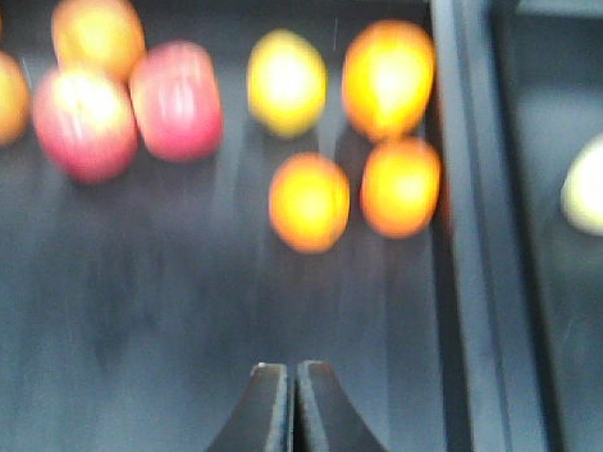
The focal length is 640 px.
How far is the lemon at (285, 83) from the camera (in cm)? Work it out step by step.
Physical size ≈ 8.0 cm
Opposite edges: (247, 83), (325, 83)
Apparent size = 325 − 247 = 78 px
Distance = focal length × physical size ÷ apparent size = 640 × 8.0 ÷ 78 = 65.6 cm
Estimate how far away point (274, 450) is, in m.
0.087
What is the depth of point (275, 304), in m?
0.586
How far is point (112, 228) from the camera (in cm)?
62.8
